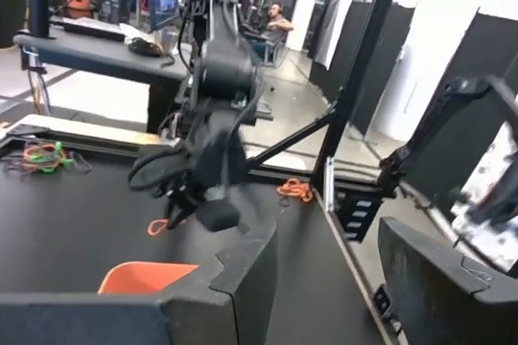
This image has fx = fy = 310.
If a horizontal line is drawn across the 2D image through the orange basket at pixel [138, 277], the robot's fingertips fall above it.
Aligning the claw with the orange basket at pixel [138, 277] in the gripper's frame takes 242 mm to the left and 229 mm down.
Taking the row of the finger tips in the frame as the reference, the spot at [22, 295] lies below it.
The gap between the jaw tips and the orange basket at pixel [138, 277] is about 424 mm.
